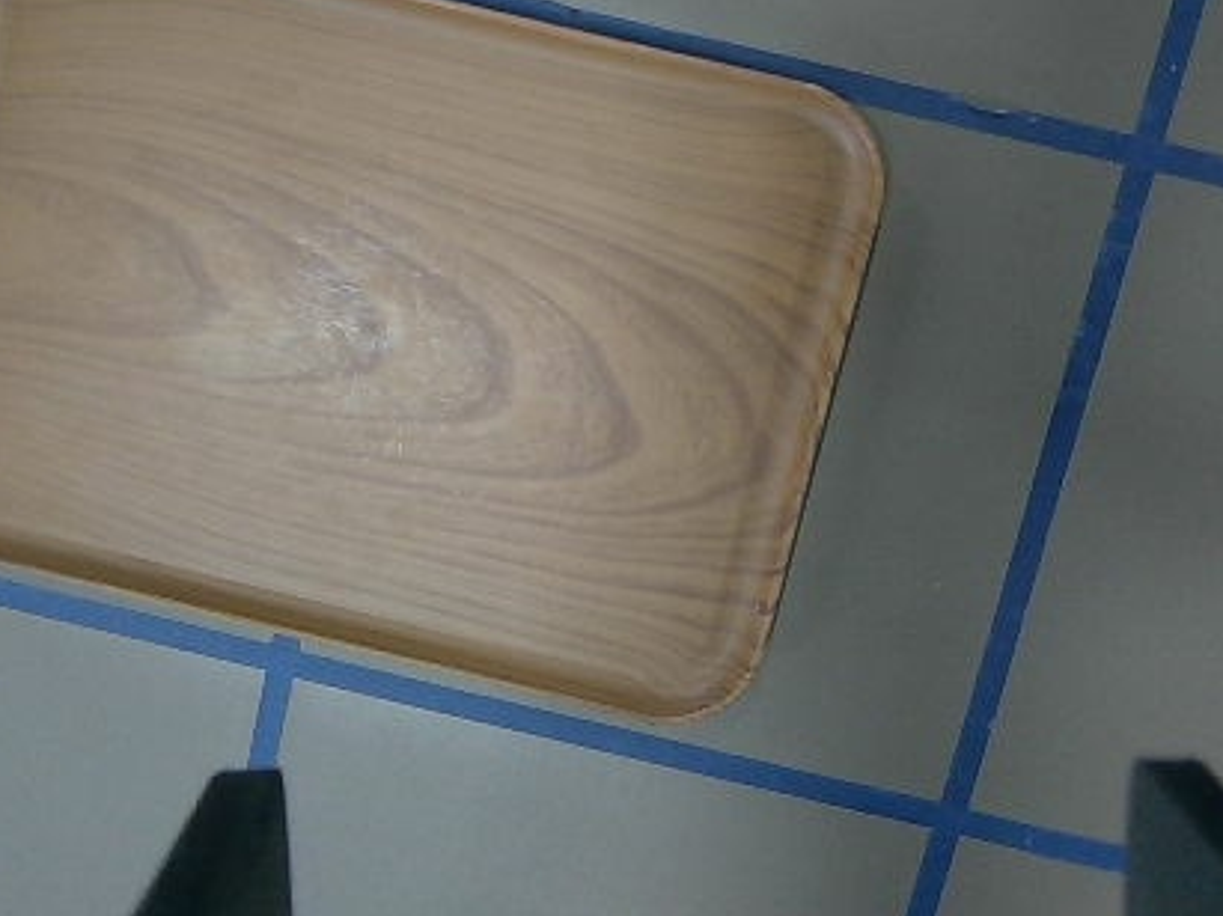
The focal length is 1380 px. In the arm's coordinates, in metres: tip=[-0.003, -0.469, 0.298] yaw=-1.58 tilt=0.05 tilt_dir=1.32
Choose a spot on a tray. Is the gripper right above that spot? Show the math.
Tray: pixel (361, 313)
Spot straight below the gripper: (677, 380)
Error right in the image ≈ -0.107 m
Error up in the image ≈ 0.024 m
Image right, in the arm's axes = (cos(yaw), sin(yaw)) = (cos(-1.58), sin(-1.58)) = (-0.009, -1.000)
Image up, in the arm's axes = (-sin(yaw), cos(yaw)) = (1.000, -0.009)
Move = error right × image right + error up × image up = -0.107 × (-0.009, -1.000) + 0.024 × (1.000, -0.009) = (0.025, 0.107) m
Target = tip + move = (-0.003, -0.469) + (0.025, 0.107) = (0.022, -0.362) m
Length of the move = √(0.025² + 0.107²) = 0.110 m
Lined up (within 0.02 m)? 0.110 ≥ 0.02, so no
